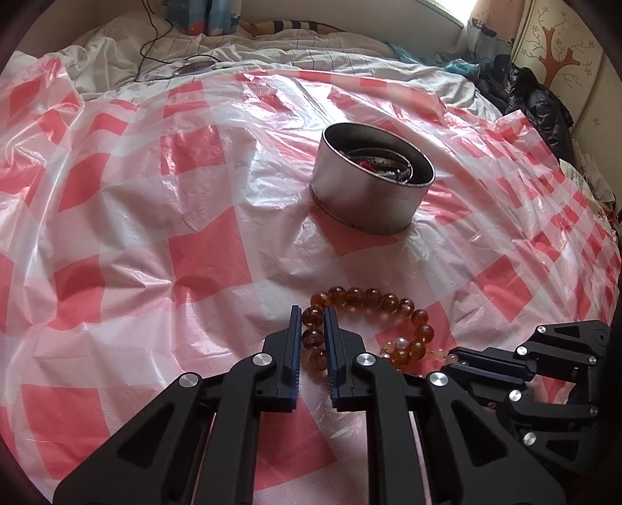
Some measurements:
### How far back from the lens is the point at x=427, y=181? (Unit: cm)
17.2 cm.

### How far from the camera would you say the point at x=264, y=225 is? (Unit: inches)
6.1 in.

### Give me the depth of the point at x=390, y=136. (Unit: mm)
202 mm.

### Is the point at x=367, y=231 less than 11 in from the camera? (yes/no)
Yes.

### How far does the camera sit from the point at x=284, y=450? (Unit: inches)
3.2 in.

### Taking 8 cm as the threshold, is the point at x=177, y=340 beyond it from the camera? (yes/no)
Yes.

